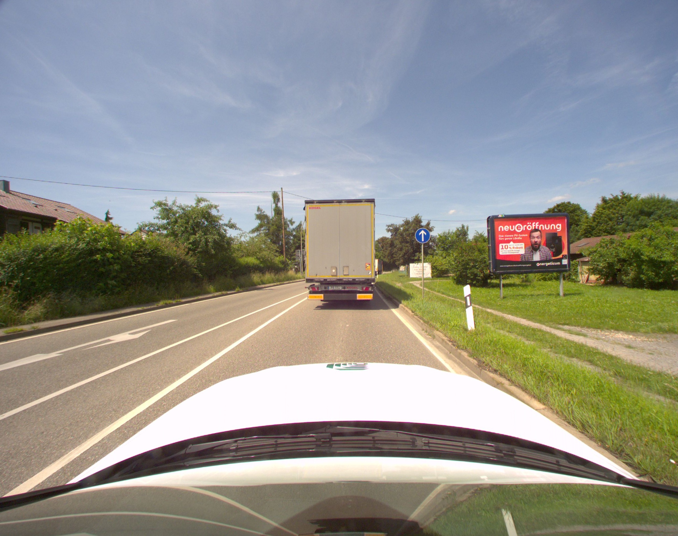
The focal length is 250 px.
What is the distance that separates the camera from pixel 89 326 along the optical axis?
6.95 metres

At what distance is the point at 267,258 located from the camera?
26.4 m

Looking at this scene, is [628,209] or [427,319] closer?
[427,319]

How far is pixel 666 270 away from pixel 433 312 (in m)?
15.3

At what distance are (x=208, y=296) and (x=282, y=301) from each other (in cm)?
455

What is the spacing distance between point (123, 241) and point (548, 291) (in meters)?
22.2

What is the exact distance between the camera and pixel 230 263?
1934 centimetres

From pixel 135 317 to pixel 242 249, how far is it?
14.2 metres

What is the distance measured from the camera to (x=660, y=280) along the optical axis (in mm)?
14091

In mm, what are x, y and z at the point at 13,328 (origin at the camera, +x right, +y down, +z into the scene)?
(-8290, 1541, 6378)

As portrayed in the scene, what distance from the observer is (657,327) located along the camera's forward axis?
703cm

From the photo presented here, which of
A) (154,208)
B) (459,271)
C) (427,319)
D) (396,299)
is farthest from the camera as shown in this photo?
(459,271)

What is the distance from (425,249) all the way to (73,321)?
33230 mm

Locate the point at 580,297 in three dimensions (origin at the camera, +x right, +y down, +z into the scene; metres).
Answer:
(10.95, 1.41, 11.73)

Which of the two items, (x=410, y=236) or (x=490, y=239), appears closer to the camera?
(x=490, y=239)

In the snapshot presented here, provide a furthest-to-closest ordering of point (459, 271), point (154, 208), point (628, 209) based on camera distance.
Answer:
point (628, 209) > point (459, 271) > point (154, 208)

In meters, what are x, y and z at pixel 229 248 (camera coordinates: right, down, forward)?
(-8.29, -1.31, 18.43)

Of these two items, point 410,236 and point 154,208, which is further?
point 410,236

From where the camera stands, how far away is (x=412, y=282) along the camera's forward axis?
26.9 meters

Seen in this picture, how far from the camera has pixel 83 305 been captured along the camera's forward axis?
28.7 ft

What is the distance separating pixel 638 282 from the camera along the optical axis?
14435mm

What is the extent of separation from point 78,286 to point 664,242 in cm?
2726

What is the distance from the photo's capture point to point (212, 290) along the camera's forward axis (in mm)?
15787
